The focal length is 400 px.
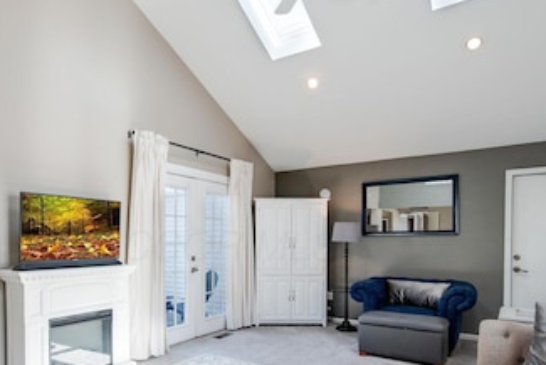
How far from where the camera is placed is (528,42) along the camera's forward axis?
3945mm

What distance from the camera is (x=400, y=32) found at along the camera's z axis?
4023mm

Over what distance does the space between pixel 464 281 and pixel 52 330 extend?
4.54 metres

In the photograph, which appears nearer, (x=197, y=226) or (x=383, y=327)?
(x=383, y=327)

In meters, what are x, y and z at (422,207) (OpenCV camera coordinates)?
(1.88, 0.39, 5.42)

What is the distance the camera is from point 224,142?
534 centimetres

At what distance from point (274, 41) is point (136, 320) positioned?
3.22 meters

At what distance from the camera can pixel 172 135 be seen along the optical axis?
14.7 feet

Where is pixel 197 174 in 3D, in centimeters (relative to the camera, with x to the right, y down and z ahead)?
(-93, -6, 477)

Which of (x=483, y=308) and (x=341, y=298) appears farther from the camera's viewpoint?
(x=341, y=298)

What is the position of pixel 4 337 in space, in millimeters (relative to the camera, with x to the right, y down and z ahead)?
(-2014, 1155, 2640)

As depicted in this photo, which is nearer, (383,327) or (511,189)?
(383,327)

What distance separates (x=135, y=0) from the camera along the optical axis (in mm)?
4193

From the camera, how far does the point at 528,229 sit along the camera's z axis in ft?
15.9

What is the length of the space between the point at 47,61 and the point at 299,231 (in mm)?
3621

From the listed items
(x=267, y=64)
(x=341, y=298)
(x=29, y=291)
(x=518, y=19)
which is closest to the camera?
(x=29, y=291)

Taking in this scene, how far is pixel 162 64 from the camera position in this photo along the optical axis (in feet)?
14.6

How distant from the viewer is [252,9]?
4.26 meters

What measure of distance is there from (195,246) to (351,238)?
82.3 inches

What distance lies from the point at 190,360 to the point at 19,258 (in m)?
1.83

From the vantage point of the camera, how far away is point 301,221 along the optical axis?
5633 mm

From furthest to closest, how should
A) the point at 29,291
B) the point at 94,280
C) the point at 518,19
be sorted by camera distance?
the point at 518,19 → the point at 94,280 → the point at 29,291

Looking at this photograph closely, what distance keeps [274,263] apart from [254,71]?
248 cm
